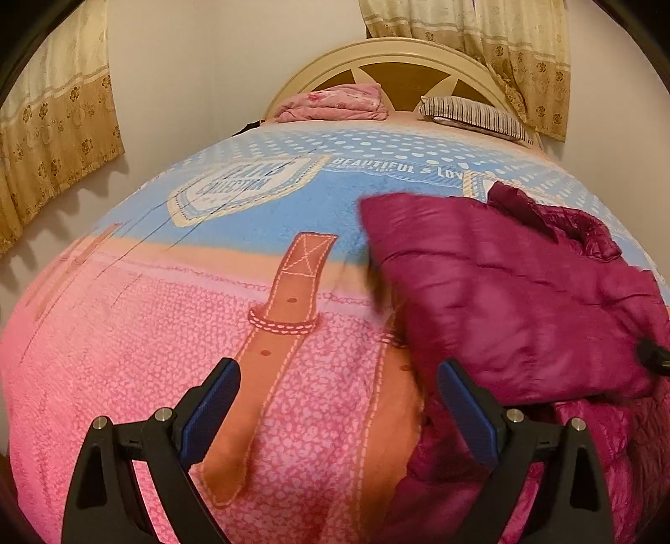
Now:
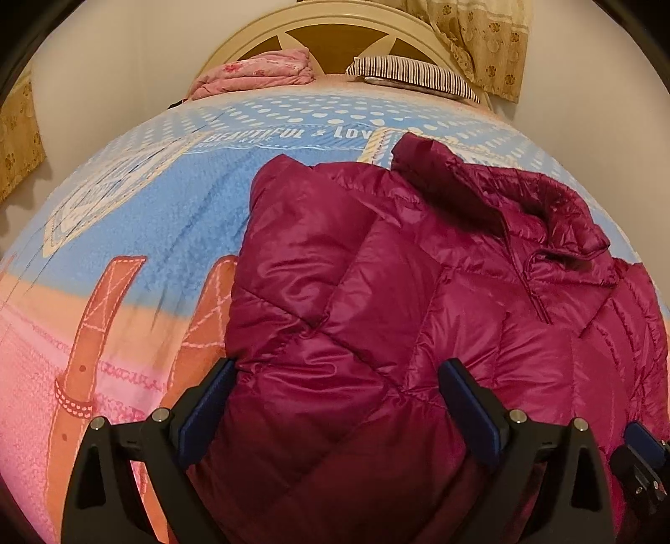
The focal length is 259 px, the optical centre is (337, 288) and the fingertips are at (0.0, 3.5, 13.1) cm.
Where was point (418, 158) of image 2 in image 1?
[507, 199]
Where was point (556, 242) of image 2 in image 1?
[588, 253]
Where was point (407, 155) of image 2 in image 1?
[499, 196]
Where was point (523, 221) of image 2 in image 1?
[568, 242]
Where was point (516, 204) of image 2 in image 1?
[563, 231]
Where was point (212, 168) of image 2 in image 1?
[360, 185]
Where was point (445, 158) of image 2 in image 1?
[526, 200]
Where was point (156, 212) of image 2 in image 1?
[325, 208]
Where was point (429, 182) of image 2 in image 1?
[513, 214]
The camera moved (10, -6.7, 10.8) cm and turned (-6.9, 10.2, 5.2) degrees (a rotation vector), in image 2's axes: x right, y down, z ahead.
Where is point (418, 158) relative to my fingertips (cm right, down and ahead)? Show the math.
Match in image 1: (507, 199)
Lens distortion: too large to triangulate
Depth ~ 17.9 cm
Right of the camera ~ 6.4 cm
Down from the camera ~ -10.3 cm
Offset = (right, down, depth) - fingertips = (6.4, -10.3, 17.9) - (0.0, 3.5, 13.1) = (6.4, -13.8, 4.8) cm
If I closed now, would that point be between the fingertips? no
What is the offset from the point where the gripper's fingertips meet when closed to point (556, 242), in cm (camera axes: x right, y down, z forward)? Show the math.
Match in image 1: (588, 253)
Lens distortion: too large to triangulate
Depth ~ 16.7 cm
Right of the camera ~ 19.8 cm
Down from the camera ~ -4.1 cm
Offset = (right, down, depth) - fingertips = (19.8, -4.1, 16.7) - (0.0, 3.5, 13.1) = (19.8, -7.6, 3.6) cm
If I closed now, would that point be between the fingertips? no
